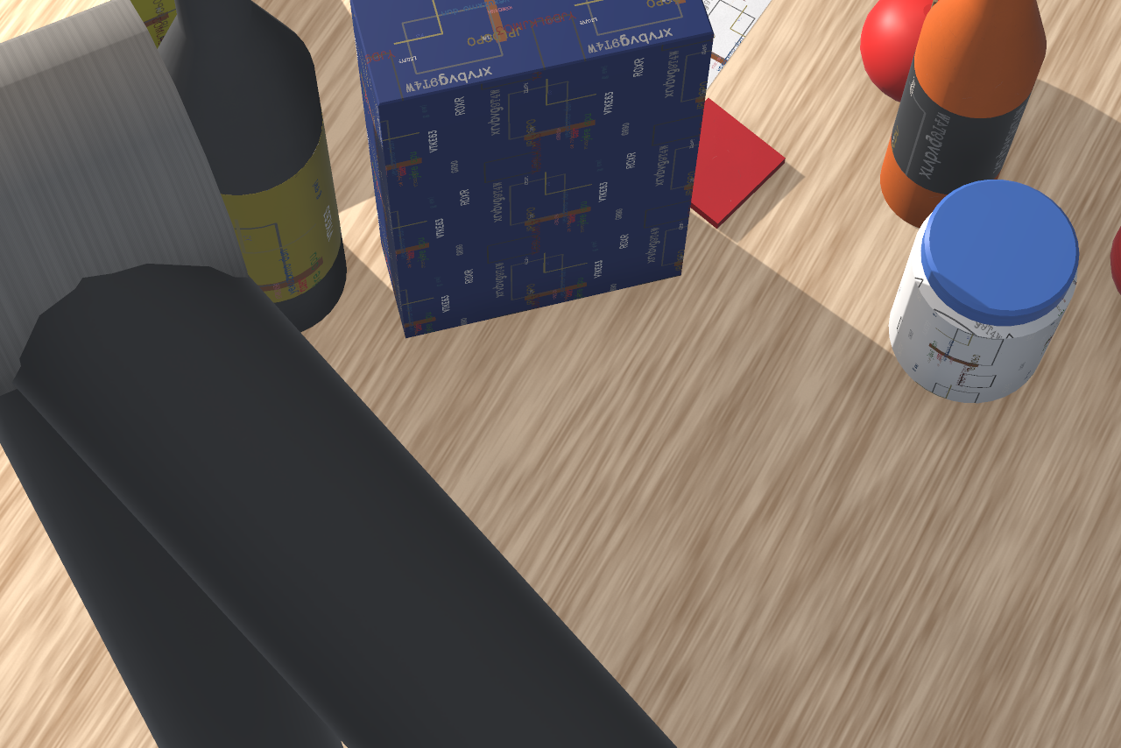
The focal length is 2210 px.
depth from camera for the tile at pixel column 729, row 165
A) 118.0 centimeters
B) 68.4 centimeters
A
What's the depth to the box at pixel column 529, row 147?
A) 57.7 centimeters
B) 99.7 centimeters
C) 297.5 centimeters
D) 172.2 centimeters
B
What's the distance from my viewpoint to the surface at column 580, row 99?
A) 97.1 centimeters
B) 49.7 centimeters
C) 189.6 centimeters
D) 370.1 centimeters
A
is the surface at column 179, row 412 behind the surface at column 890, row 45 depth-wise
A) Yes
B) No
B
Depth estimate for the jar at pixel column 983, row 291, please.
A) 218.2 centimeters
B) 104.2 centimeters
B
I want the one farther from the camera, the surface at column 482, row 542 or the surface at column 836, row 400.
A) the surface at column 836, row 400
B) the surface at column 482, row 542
A
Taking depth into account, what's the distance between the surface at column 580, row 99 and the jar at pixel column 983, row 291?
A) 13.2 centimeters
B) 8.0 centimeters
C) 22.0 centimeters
C
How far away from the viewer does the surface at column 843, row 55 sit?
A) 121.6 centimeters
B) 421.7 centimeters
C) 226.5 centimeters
A
